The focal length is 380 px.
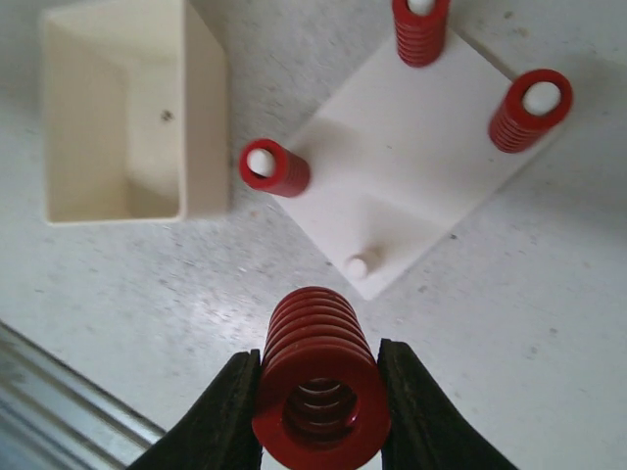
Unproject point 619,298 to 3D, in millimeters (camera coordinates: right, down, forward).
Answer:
(188, 39, 229)

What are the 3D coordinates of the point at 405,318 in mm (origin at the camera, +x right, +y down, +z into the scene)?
(65, 58, 260)

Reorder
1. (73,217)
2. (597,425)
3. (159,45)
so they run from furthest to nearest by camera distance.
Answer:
1. (159,45)
2. (73,217)
3. (597,425)

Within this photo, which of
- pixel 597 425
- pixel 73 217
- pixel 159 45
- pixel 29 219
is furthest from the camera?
pixel 29 219

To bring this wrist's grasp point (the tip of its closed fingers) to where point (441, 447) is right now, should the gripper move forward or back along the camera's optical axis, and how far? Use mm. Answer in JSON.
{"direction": "back", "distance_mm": 43}

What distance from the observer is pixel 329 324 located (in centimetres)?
9.7

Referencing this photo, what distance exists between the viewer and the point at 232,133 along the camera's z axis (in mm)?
295

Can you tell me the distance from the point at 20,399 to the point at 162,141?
0.898ft

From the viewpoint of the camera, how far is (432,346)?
0.256m

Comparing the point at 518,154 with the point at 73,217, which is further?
the point at 73,217

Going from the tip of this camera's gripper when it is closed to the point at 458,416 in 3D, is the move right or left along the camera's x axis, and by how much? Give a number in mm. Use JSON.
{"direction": "right", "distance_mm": 23}

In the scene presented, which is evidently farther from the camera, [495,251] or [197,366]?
[197,366]

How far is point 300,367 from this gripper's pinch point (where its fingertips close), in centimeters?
1.6

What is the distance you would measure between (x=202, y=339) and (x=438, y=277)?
18.6cm

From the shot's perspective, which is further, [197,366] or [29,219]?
[29,219]

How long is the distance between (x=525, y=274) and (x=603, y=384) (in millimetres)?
80

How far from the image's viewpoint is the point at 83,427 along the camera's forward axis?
329 mm

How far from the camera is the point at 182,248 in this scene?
0.305 metres

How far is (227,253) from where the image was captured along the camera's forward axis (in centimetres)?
29.5

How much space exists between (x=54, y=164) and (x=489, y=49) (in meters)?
0.303

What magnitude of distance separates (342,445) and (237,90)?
0.271m

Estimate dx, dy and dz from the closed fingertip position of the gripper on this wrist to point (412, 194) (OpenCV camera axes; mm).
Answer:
(68, -59, 162)

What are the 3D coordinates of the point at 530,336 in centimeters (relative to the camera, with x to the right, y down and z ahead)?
(14.1, 6.6, 24.1)

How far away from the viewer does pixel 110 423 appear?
1.057 ft

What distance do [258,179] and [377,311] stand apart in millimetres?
124

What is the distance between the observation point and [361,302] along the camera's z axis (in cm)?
26.8

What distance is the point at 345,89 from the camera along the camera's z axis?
0.273m
